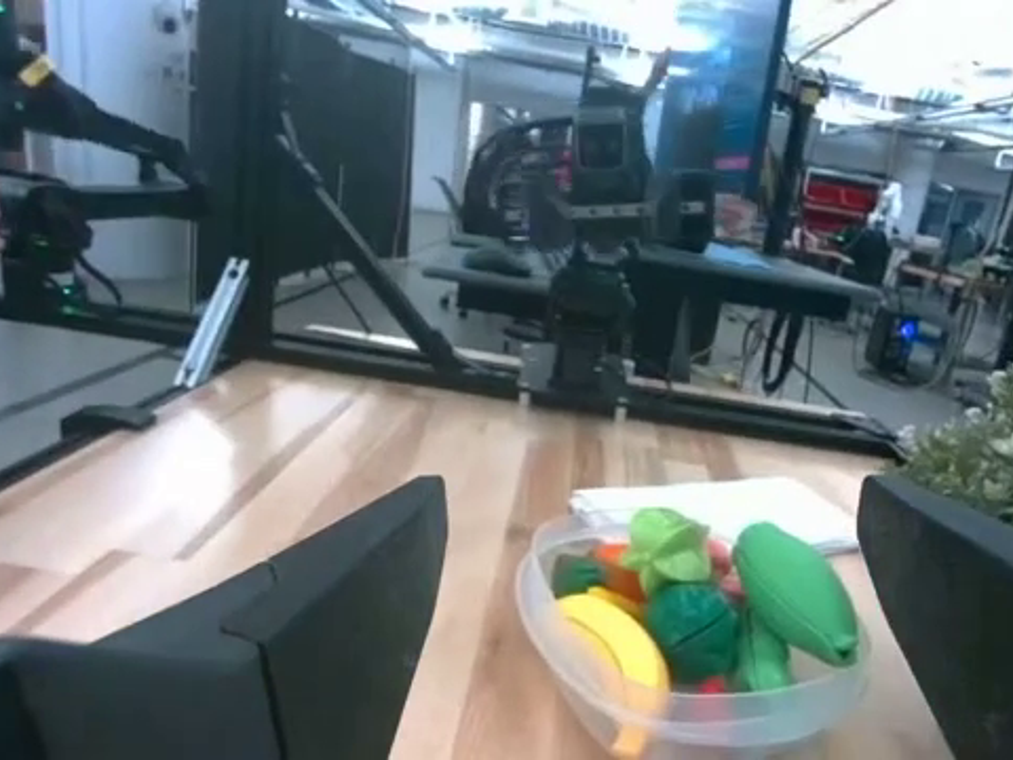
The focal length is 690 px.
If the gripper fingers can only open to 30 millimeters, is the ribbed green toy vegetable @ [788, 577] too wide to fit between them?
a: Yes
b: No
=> a
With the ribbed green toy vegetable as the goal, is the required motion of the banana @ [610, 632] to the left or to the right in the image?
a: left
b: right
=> b
